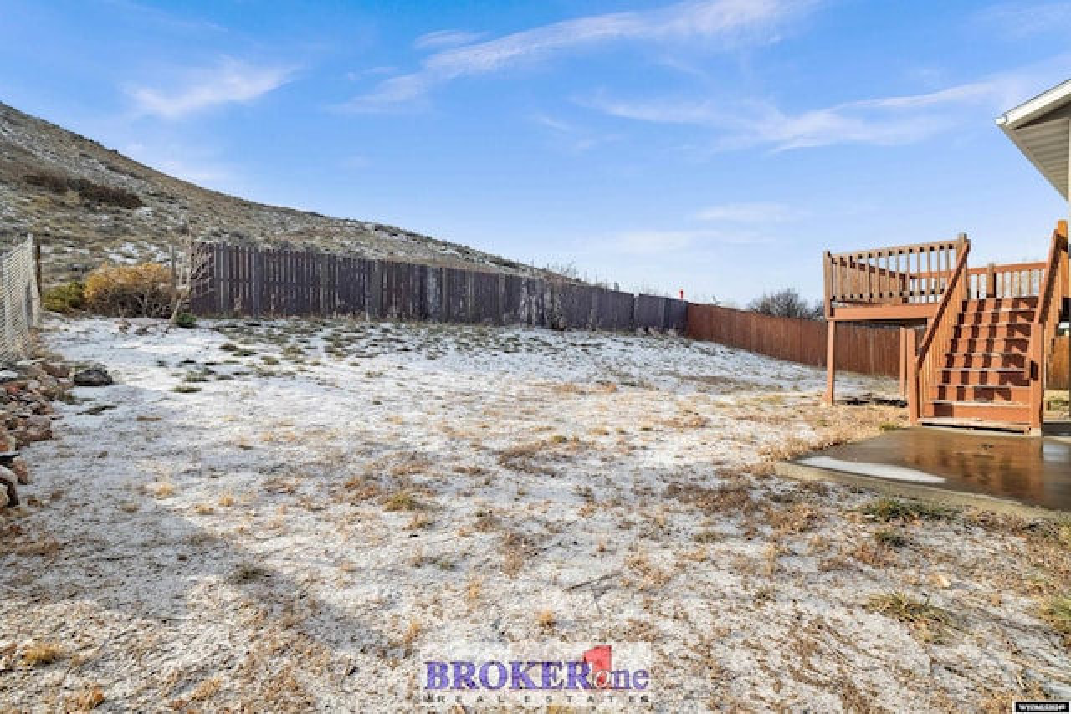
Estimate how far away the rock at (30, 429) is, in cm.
414.8
